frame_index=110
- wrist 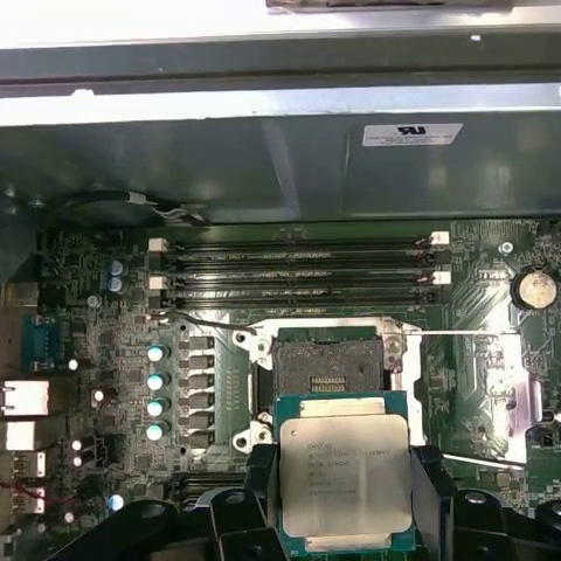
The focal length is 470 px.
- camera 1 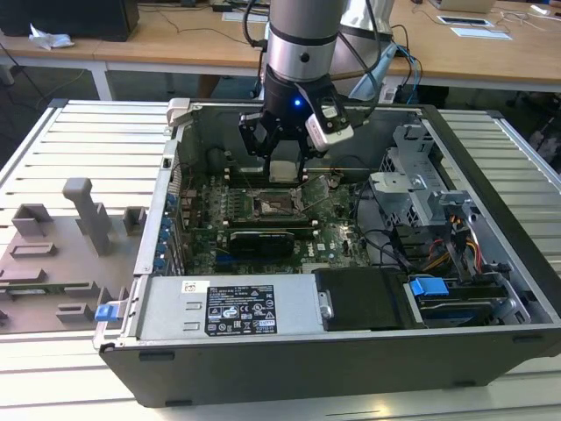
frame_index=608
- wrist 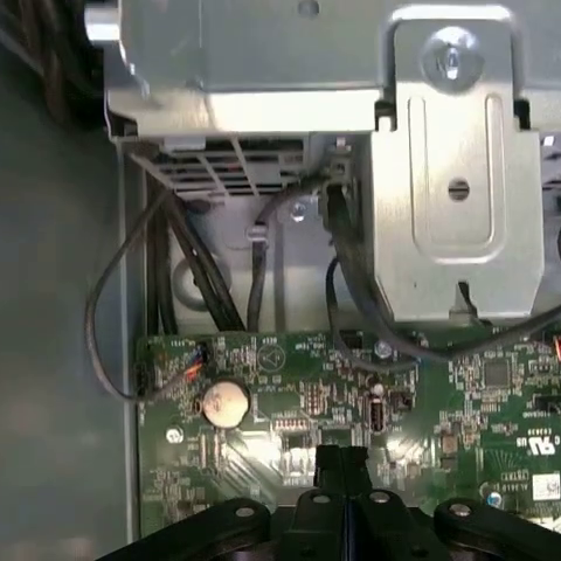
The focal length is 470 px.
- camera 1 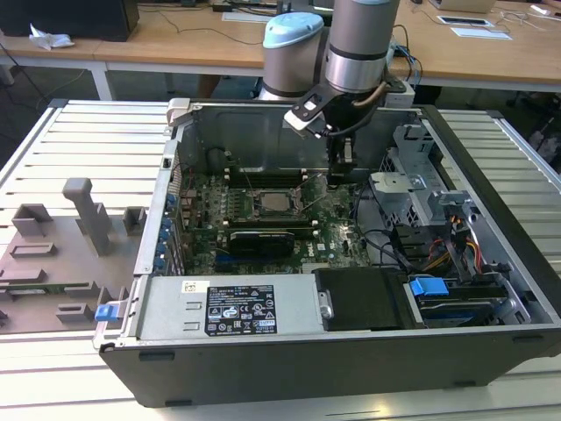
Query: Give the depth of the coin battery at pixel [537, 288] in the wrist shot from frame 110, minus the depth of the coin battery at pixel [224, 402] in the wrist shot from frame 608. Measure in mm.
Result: 45 millimeters
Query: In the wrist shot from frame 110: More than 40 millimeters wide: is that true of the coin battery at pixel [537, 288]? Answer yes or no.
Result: no
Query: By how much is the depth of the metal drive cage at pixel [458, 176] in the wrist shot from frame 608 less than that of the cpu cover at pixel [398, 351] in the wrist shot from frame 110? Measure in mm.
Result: 114 millimeters
